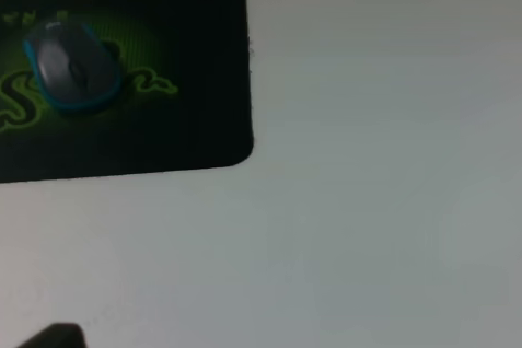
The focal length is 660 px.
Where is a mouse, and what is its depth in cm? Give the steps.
Position in the image: (77, 73)
Opposite edges: (56, 20), (92, 108)
Size in pixels = √((92 − 56)² + (108 − 20)²) = 95 px
True size ≈ 7.6 cm
Depth = focal length × true size / size in pixels = 660 × 7.6 / 95 = 52.8 cm
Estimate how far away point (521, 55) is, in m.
0.558
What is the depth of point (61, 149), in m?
0.492
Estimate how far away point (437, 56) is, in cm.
55.7
